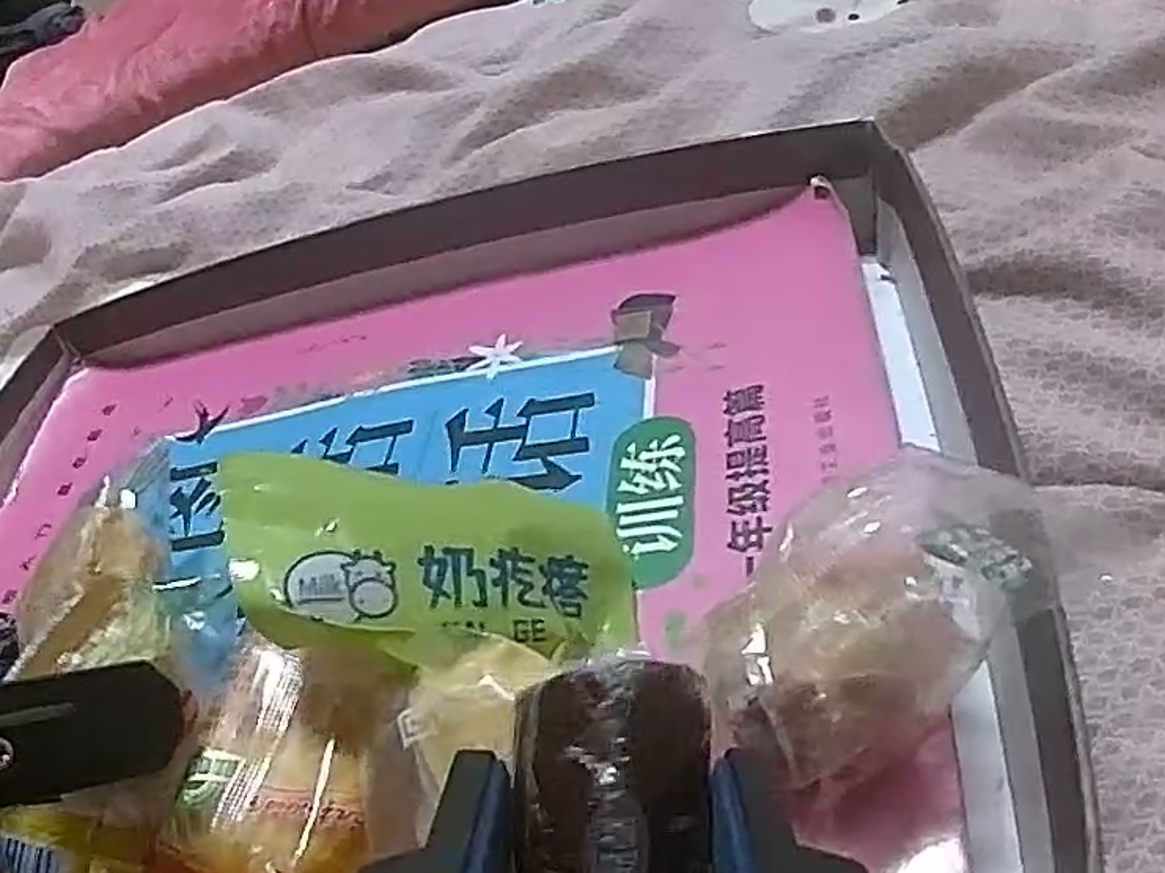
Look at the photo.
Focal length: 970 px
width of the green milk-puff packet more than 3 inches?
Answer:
No.
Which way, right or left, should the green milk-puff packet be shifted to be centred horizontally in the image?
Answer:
Right.
